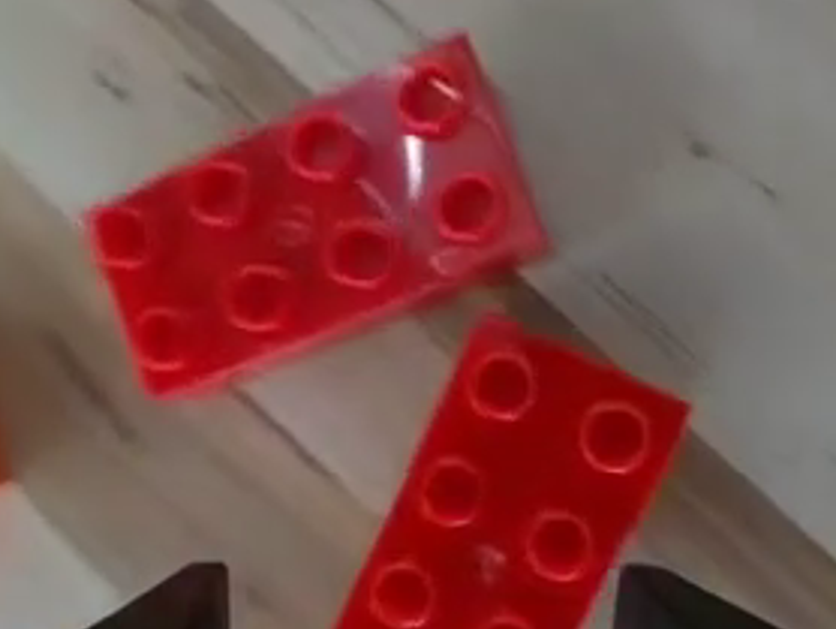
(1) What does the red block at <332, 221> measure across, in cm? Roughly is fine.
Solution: Roughly 3 cm.
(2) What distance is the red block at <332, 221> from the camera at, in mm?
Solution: Roughly 139 mm.
